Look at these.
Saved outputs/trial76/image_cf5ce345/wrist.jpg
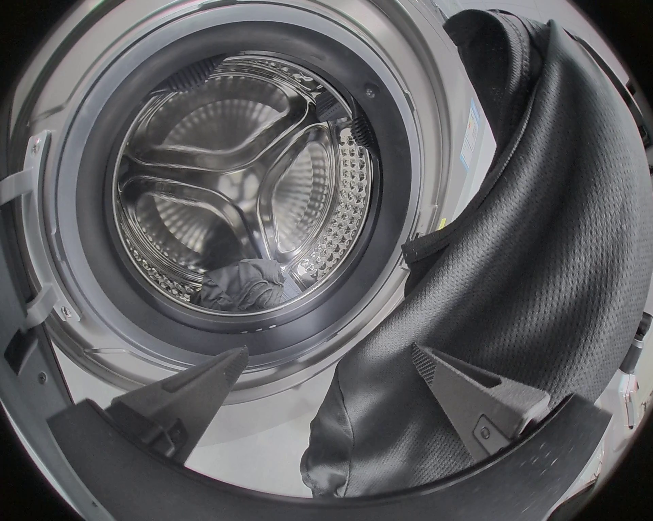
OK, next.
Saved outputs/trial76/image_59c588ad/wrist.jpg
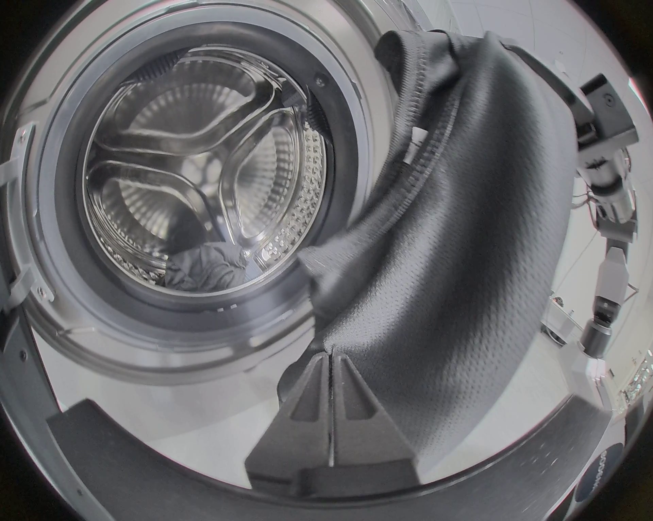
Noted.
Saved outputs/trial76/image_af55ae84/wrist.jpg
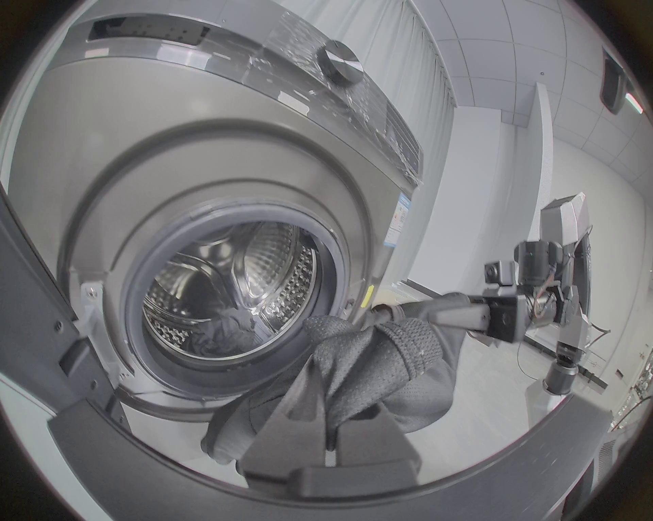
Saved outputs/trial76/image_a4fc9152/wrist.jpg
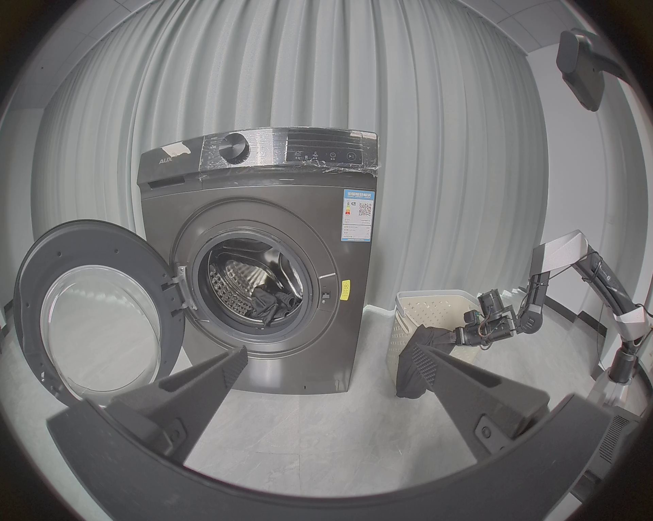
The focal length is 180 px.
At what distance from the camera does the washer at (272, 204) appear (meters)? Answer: ~0.353 m
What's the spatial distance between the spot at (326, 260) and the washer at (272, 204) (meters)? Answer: ~0.173 m
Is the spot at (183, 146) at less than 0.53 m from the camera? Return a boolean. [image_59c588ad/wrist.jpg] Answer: true
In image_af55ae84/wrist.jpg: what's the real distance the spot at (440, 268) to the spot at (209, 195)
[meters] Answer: ~2.479 m
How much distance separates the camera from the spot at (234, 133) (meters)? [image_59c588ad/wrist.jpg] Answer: ~0.293 m
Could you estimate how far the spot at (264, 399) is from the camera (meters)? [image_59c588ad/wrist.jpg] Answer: ~0.343 m
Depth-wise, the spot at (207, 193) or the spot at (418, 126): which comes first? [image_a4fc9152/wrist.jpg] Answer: the spot at (207, 193)
